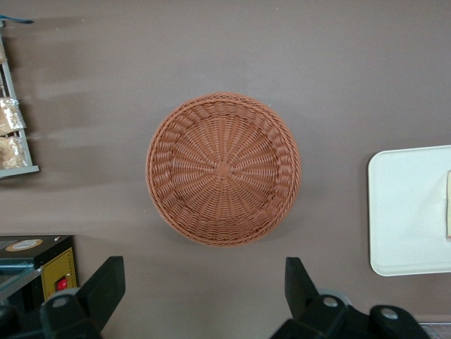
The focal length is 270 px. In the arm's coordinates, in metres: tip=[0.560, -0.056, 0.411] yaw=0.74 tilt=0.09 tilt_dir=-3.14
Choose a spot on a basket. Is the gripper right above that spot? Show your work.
Basket: pixel (223, 170)
Going straight down, the gripper lands at: (233, 177)
Error right in the image ≈ -0.018 m
Error up in the image ≈ 0.015 m
Image right, in the arm's axes = (cos(yaw), sin(yaw)) = (cos(0.74), sin(0.74)) = (0.738, 0.674)
Image up, in the arm's axes = (-sin(yaw), cos(yaw)) = (-0.674, 0.738)
Move = error right × image right + error up × image up = -0.018 × (0.738, 0.674) + 0.015 × (-0.674, 0.738) = (-0.023, -0.001) m
Goal = tip + move = (0.560, -0.056) + (-0.023, -0.001) = (0.537, -0.057) m
Distance to move = √((-0.023)² + (-0.001)²) = 0.023 m
Lined up (within 0.02 m)? 0.023 ≥ 0.02, so no
